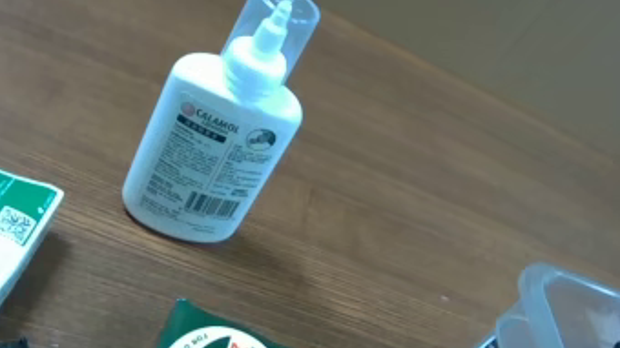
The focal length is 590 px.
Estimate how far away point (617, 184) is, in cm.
66.5
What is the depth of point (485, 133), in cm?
59.0
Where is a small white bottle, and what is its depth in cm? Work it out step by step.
Location: (225, 121)
Edges: (167, 80), (289, 141)
Apparent span = sqrt((289 - 167)^2 + (141 - 80)^2) = 136 px
Actual span: about 6.1 cm
Depth = focal length * actual span / apparent span = 590 * 6.1 / 136 = 26.5 cm
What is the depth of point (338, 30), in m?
0.593
